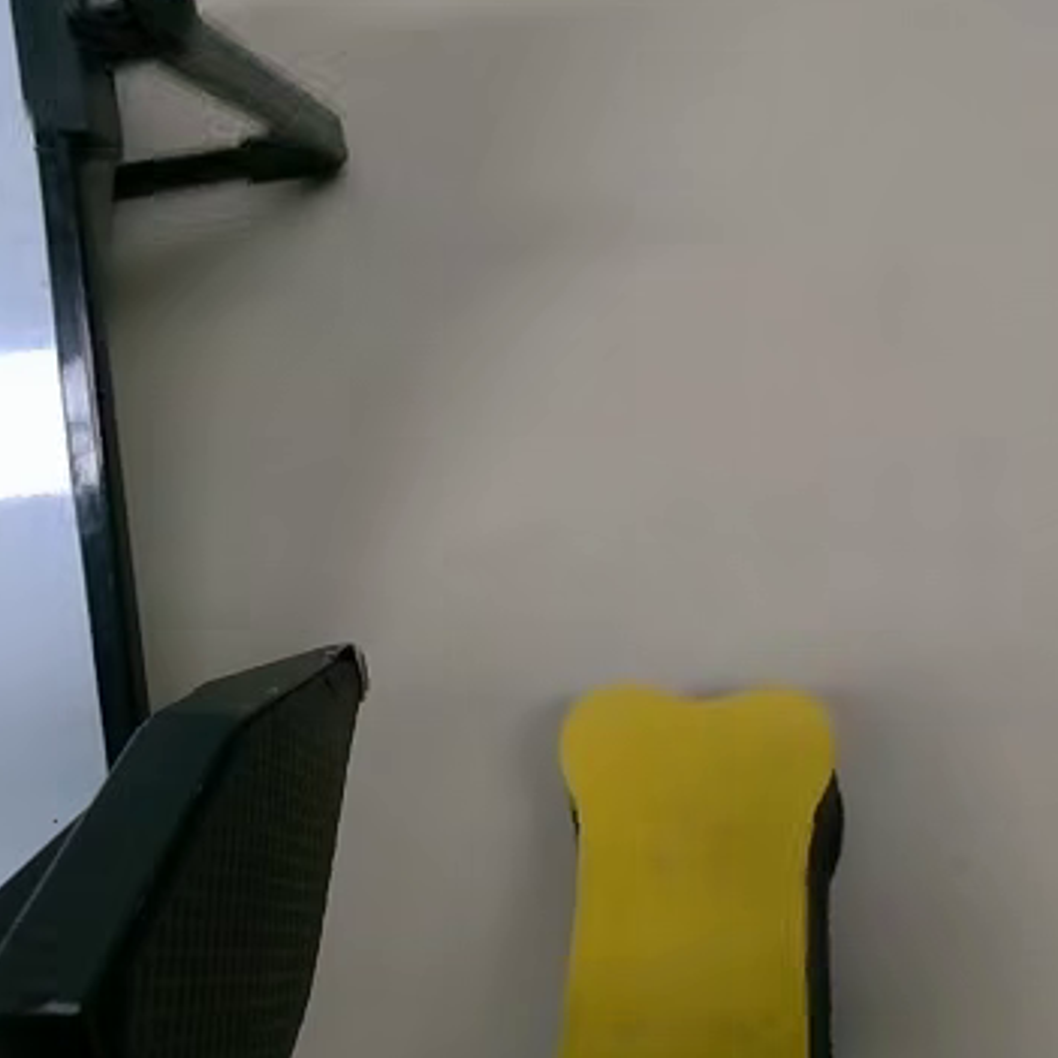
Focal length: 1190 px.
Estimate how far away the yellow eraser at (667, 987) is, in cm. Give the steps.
Real span ≈ 3.3 cm
Opposite edges: (565, 987), (827, 987)
Span in the image = 827 − 565 = 262 px
Distance = focal length × real span ÷ span in the image = 1190 × 3.3 ÷ 262 = 15.0 cm
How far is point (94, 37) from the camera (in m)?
0.16
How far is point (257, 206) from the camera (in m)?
0.20
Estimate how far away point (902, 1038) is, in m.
0.16
